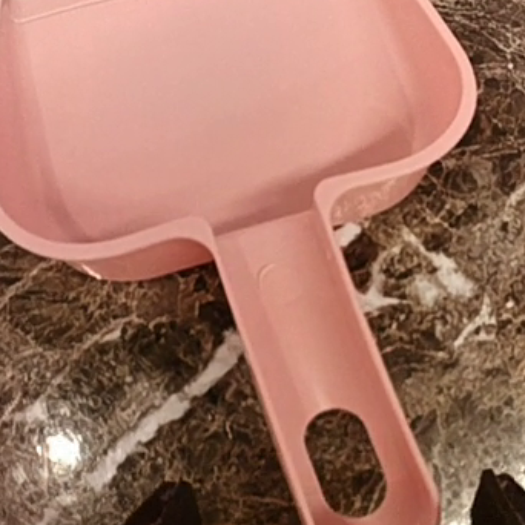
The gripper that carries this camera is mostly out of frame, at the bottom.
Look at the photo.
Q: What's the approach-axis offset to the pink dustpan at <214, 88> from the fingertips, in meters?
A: about 0.102 m
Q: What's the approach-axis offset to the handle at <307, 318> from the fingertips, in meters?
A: about 0.030 m
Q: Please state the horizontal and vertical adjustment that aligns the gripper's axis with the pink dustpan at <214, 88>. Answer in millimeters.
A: left by 38 mm, up by 62 mm
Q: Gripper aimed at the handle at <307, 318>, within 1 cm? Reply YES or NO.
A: NO
